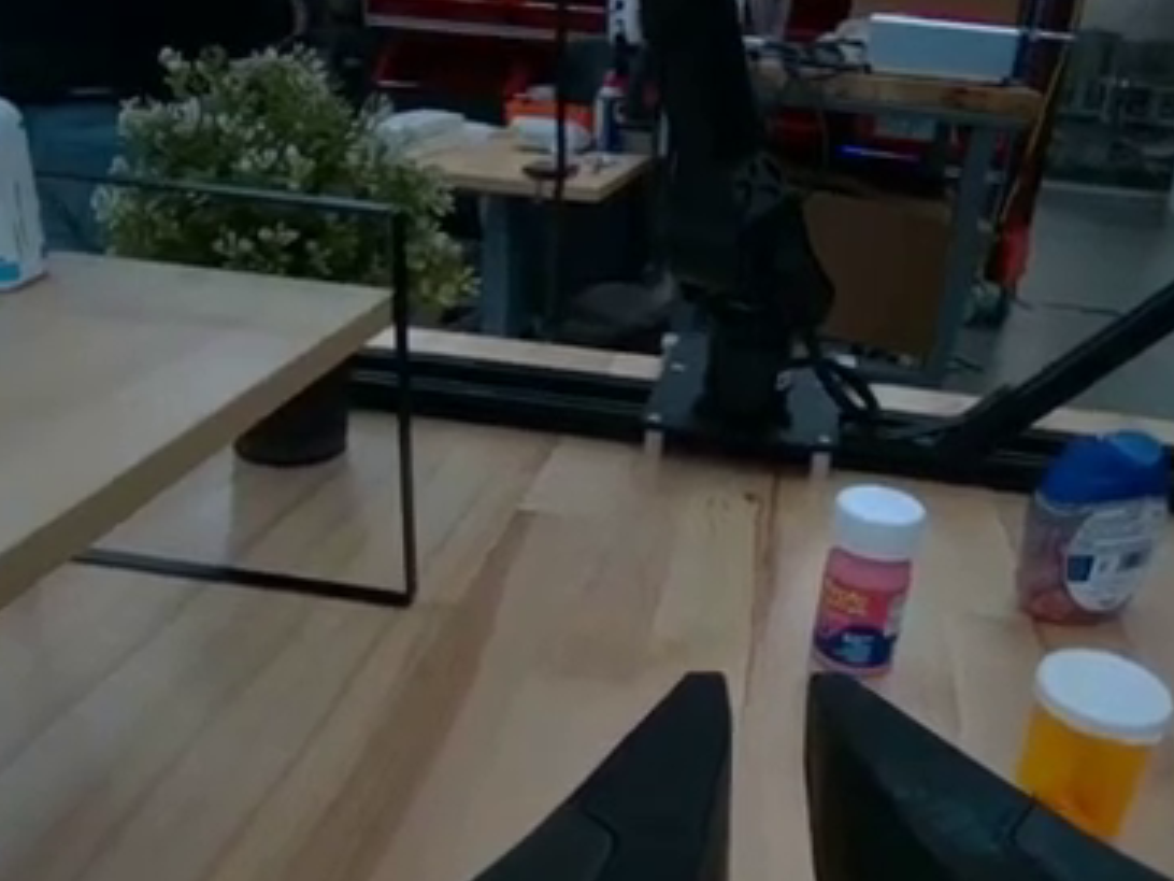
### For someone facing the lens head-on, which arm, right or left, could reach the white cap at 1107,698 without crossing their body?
Left

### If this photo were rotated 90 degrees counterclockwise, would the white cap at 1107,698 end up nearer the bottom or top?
Top

